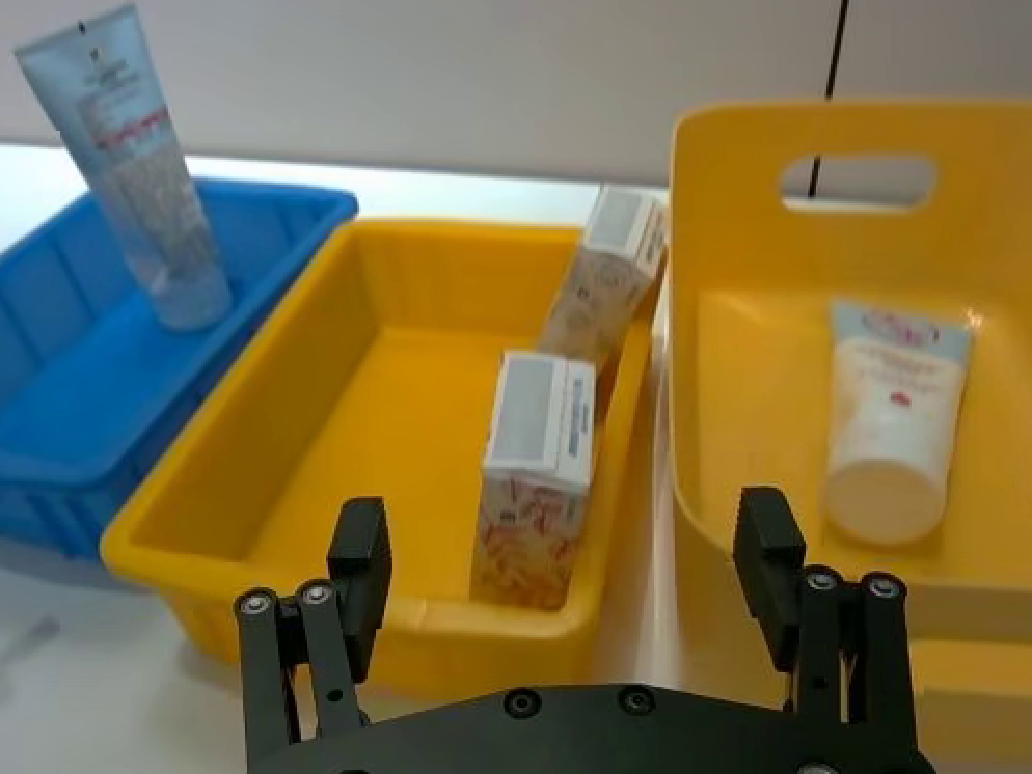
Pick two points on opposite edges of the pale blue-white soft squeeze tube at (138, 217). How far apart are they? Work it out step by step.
Real size: about 15.6 cm
Opposite edges: (74, 27), (176, 328)
Size in pixels = sqrt((176 - 74)^2 + (328 - 27)^2) = 318 px
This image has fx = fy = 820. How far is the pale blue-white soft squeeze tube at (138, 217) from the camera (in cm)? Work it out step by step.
Depth = focal length * real size / size in pixels = 820 * 15.6 / 318 = 40.2 cm
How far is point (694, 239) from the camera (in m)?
0.423
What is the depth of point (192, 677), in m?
0.319
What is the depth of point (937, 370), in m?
0.375
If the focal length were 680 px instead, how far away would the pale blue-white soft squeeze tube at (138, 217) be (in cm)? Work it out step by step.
Depth = focal length * real size / size in pixels = 680 * 15.6 / 318 = 33.4 cm
